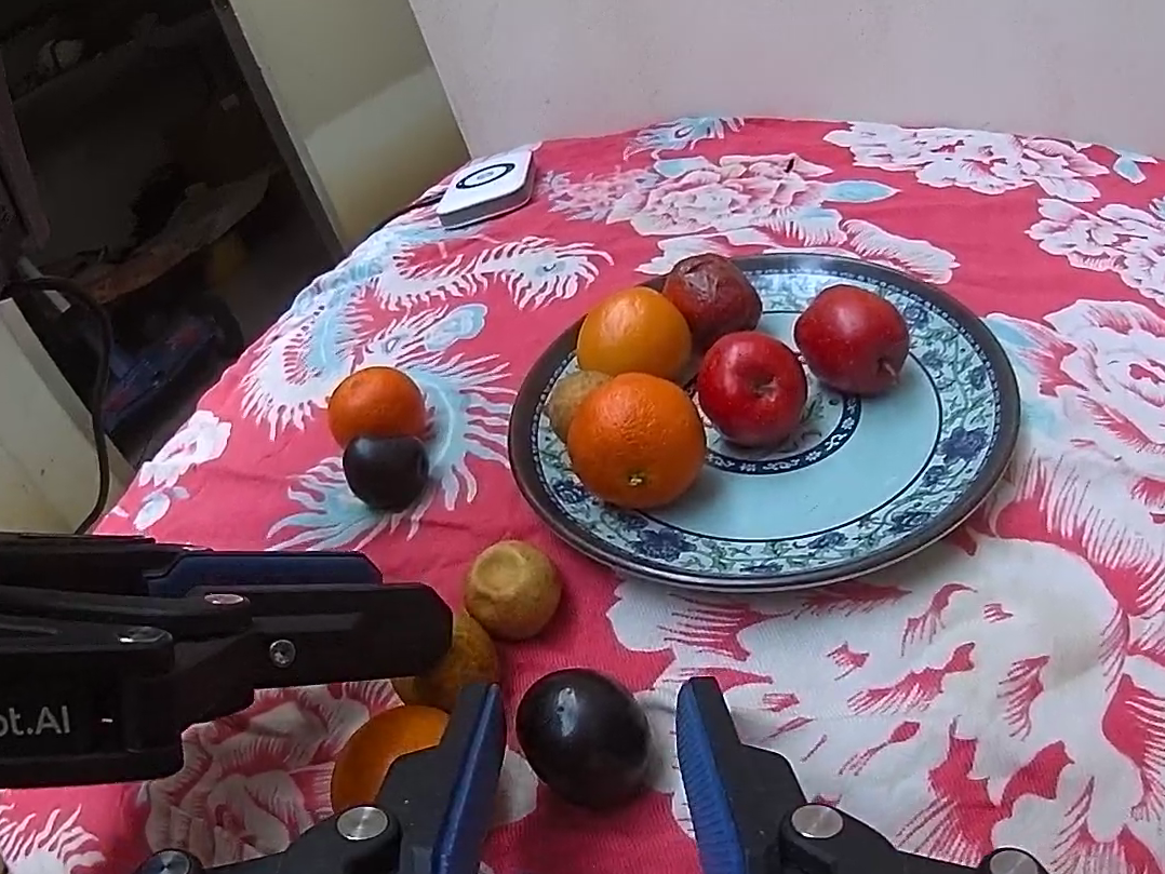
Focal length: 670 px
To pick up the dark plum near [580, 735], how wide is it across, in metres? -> ~0.023 m.
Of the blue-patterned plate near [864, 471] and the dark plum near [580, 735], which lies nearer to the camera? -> The dark plum.
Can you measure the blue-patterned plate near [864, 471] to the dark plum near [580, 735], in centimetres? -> ~10.2 cm.
